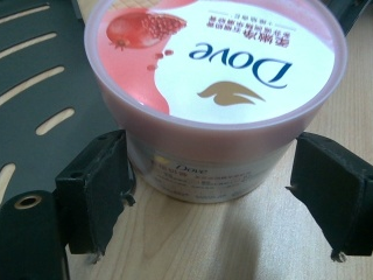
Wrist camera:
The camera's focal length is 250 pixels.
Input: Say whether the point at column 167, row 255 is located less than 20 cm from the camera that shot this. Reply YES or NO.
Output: YES.
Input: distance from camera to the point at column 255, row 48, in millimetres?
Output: 79 mm.
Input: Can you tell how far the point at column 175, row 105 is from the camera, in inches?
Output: 2.7 in.
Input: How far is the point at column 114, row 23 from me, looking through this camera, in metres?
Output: 0.083 m.
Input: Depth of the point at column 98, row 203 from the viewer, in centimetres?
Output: 7.2 cm.
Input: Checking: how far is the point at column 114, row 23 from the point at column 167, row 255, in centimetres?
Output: 10.0 cm.
